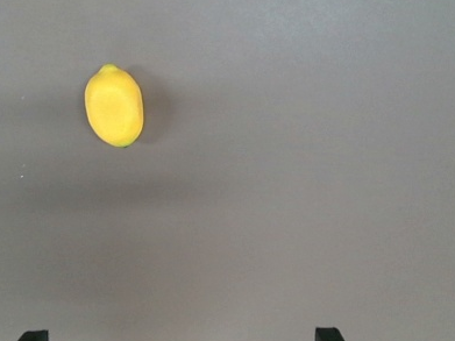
Compute the depth of the yellow lemon in camera coordinates. 47.1 centimeters from the camera.
I need the width of the yellow lemon. Looks like 6.1 centimeters.
Need to know how long the yellow lemon is before moving on. Roughly 9.0 centimeters.
